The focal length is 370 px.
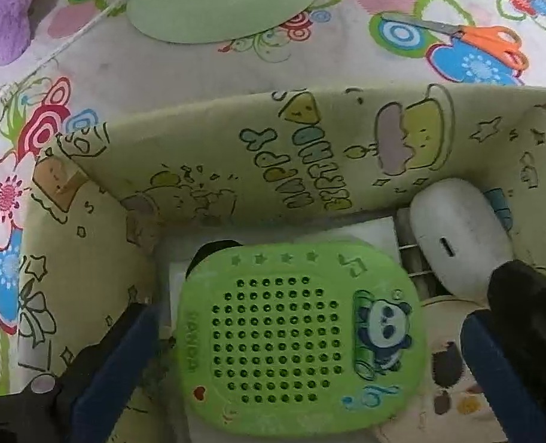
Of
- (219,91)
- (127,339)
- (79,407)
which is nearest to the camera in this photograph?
(79,407)

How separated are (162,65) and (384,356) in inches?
9.28

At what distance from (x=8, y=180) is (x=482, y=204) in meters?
0.301

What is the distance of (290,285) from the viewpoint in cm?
13.2

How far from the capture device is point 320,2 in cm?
25.8

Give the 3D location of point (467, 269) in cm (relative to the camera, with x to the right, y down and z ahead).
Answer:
(7.6, 2.0, 12.8)

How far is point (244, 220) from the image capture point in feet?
0.546

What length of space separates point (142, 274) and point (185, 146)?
0.247ft

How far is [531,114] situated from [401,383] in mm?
115

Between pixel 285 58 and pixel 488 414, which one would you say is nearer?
pixel 488 414

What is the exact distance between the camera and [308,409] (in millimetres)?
117

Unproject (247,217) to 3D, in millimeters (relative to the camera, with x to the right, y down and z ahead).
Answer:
(-11, -2, 164)

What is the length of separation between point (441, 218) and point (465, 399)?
0.076 meters

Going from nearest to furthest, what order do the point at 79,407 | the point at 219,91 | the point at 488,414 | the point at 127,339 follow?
the point at 79,407
the point at 127,339
the point at 488,414
the point at 219,91

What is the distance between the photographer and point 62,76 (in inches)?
9.85

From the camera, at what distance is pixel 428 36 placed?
0.789ft

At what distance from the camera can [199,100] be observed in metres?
0.229

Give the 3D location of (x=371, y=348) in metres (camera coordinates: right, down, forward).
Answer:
(0.034, 0.046, 0.122)

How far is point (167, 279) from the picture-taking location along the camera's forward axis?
0.177 metres

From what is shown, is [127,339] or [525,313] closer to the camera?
[525,313]

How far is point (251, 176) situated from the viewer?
0.437 feet

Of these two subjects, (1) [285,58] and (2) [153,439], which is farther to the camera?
(1) [285,58]

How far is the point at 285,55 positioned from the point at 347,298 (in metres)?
0.181
